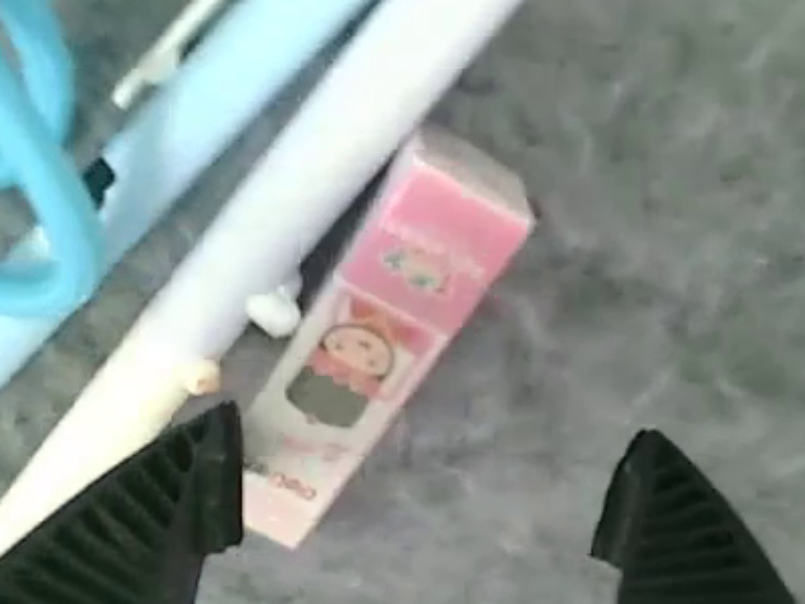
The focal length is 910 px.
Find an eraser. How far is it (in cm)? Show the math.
Location: (394, 324)
Opposite edges: (311, 301), (422, 379)
Span in the image = √((422 − 311)² + (379 − 301)²) = 136 px
Real span ≈ 1.9 cm
Depth = focal length × real span ÷ span in the image = 910 × 1.9 ÷ 136 = 12.7 cm
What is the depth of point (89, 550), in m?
0.102
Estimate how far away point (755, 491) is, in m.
0.141
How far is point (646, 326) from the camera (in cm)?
13.0
